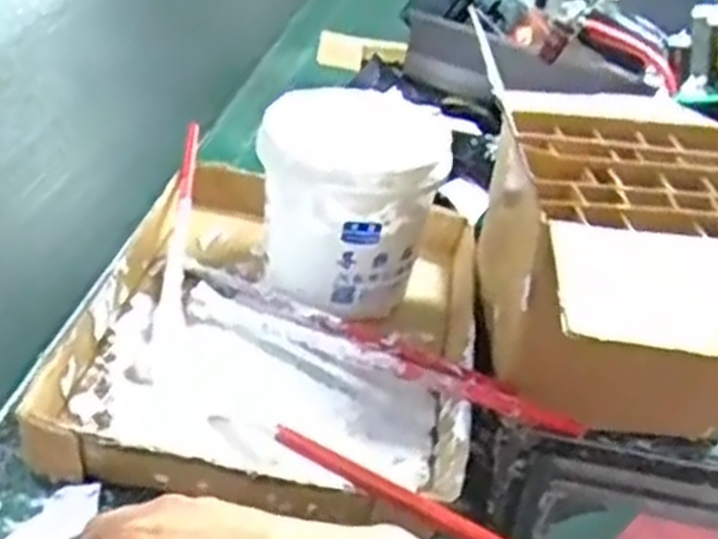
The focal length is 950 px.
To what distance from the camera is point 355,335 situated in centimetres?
60.5

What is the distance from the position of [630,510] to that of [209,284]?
0.316m

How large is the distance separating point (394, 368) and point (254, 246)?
0.192m

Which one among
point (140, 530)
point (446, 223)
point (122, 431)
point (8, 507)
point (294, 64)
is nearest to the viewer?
point (140, 530)

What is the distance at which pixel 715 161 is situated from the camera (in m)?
0.601

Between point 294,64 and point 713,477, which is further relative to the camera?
point 294,64

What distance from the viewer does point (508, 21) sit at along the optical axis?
93.3cm

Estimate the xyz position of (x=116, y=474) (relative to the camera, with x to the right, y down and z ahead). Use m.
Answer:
(-0.128, 0.108, 0.493)

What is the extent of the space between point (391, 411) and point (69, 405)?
7.56 inches

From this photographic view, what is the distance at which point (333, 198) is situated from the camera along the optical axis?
0.602 meters

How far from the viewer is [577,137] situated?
0.625 m

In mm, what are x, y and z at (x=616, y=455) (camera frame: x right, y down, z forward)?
(155, 112, 574)

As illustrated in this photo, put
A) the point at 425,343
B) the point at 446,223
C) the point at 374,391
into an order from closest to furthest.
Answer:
the point at 374,391, the point at 425,343, the point at 446,223

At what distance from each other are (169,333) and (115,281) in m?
0.049

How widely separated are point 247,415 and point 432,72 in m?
0.473

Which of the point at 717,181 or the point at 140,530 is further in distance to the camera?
the point at 717,181

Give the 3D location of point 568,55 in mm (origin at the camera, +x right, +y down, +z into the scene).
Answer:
(178, -182, 827)

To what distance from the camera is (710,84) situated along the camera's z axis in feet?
2.624

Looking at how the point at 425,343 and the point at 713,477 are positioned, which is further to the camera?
the point at 425,343

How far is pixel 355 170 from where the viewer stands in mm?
594

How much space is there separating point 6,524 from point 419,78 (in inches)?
23.70

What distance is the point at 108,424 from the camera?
0.537 meters

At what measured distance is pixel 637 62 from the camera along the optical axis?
2.581ft
